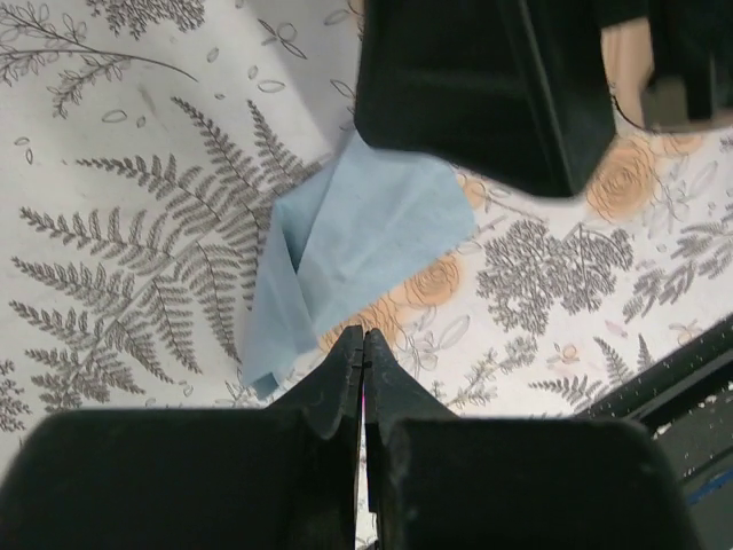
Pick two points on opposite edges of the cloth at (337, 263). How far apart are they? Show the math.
True size ~ 6.1 cm
Opposite edges: (283, 195), (369, 303)
Apparent size = sqrt((369 - 283)**2 + (303 - 195)**2) = 138 px
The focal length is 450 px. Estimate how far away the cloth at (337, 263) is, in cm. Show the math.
Distance from the camera = focal length * true size / apparent size = 450 * 6.1 / 138 = 19.9 cm
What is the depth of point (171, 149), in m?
0.17
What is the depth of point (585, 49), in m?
0.07
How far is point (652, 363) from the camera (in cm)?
24.9
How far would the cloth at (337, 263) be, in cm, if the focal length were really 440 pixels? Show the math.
Distance from the camera = focal length * true size / apparent size = 440 * 6.1 / 138 = 19.4 cm
